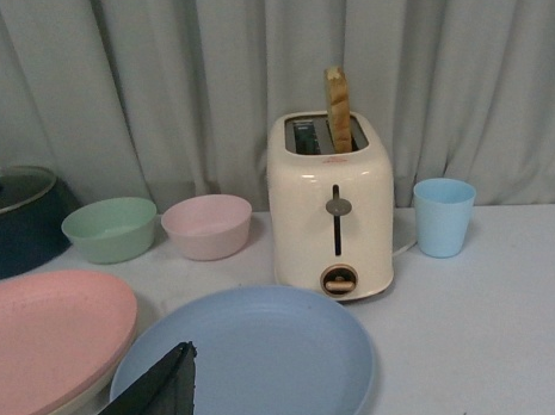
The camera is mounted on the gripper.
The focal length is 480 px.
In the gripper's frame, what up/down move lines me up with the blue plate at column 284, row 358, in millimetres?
Move the gripper 260mm down.
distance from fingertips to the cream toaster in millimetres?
approx 356mm
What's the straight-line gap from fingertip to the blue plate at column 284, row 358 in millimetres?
I'd put it at 373mm.
